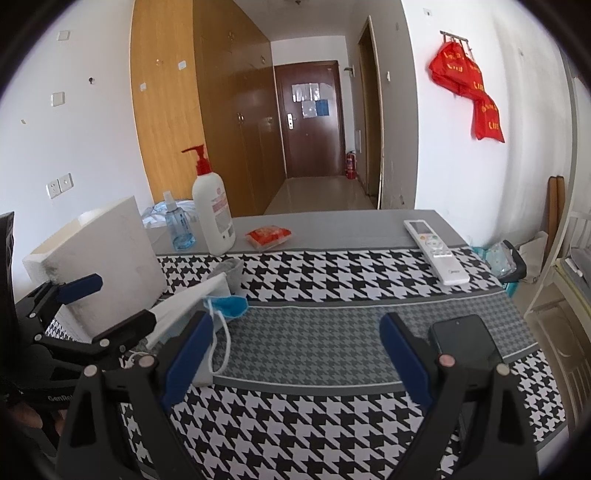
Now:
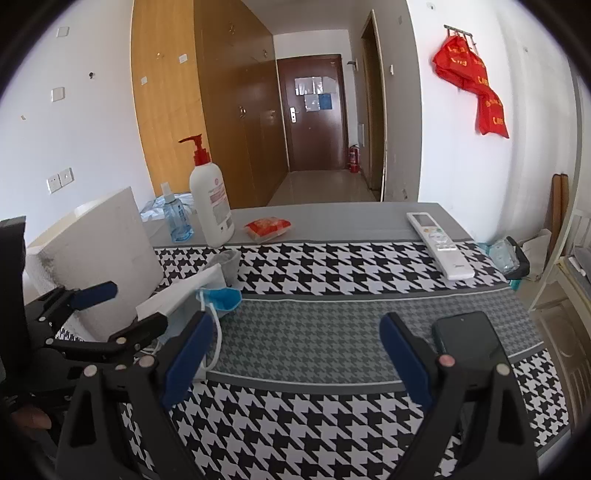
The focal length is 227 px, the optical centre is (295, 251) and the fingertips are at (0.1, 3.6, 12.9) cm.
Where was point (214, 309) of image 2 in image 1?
[223, 316]
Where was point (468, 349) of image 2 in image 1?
[464, 351]
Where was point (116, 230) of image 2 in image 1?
[121, 239]
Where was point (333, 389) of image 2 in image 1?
[336, 390]
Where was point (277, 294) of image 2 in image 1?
[279, 301]
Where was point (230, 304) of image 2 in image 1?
[236, 312]
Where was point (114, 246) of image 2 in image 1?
[119, 255]
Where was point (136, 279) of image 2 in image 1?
[140, 287]
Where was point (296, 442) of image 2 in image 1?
[302, 442]
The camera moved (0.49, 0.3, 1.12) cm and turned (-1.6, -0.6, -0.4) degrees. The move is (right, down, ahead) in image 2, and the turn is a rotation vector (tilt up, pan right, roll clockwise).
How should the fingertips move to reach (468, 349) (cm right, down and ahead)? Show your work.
Same point in image 1: (464, 351)
Lens distortion: too large to triangulate
Depth: about 15.5 cm
Right of the camera: about 16.5 cm
Down from the camera: about 9.4 cm
From the fingertips = (right, down, depth) - fingertips = (16.5, 9.4, 15.5) - (0.1, 3.6, 12.9) = (16.4, 5.8, 2.6) cm
Between the fingers? no
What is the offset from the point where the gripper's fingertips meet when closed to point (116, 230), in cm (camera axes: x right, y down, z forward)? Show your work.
Same point in image 1: (121, 239)
Lens distortion: too large to triangulate
Depth: about 22.3 cm
Right of the camera: about -23.1 cm
Down from the camera: about -2.7 cm
From the fingertips = (right, down, depth) - fingertips = (-23.1, -2.7, 22.3) - (0.1, 3.6, 12.9) = (-23.2, -6.3, 9.4) cm
Between the fingers? no
